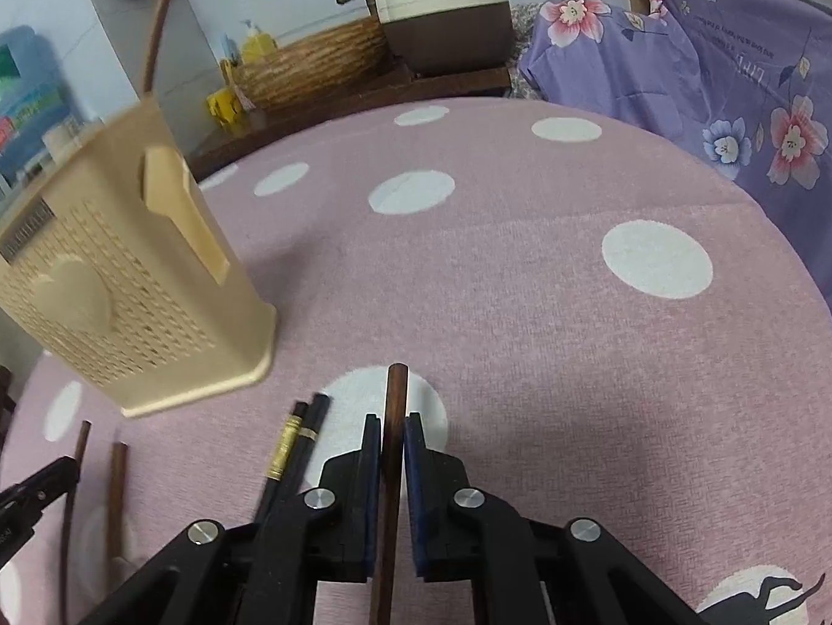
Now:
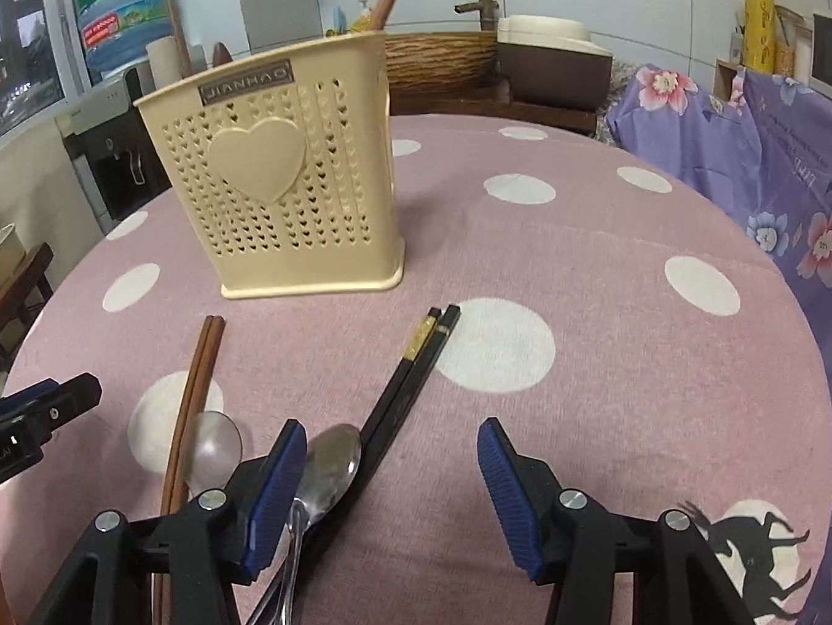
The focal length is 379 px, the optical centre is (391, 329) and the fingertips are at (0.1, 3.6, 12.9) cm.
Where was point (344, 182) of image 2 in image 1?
[153, 296]
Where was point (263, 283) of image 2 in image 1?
[149, 399]
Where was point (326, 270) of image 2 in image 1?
[193, 378]
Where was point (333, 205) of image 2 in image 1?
[159, 319]
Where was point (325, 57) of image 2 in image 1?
[69, 181]
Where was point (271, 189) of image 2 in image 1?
[98, 321]
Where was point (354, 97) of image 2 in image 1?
[110, 211]
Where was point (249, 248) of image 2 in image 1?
[119, 373]
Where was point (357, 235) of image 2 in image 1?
[198, 340]
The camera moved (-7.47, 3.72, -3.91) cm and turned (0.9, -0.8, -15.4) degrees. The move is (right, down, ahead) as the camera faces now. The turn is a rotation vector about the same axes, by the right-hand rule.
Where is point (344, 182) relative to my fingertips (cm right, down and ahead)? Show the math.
Same point in image 1: (153, 296)
Lens distortion: too large to triangulate
Depth ≈ 19.0 cm
Right of the camera ≈ -2.5 cm
Down from the camera ≈ -7.8 cm
From the fingertips = (right, down, depth) - fingertips = (-2.5, -7.8, 19.0) - (0.1, 3.6, 12.9) = (-2.6, -11.4, 6.1) cm
Between the fingers? no
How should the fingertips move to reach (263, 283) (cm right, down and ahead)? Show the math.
Same point in image 1: (149, 399)
Lens distortion: too large to triangulate
Depth ≈ 24.7 cm
Right of the camera ≈ -8.7 cm
Down from the camera ≈ -3.2 cm
From the fingertips = (right, down, depth) - fingertips = (-8.7, -3.2, 24.7) - (0.1, 3.6, 12.9) = (-8.8, -6.8, 11.8) cm
Between the fingers? no
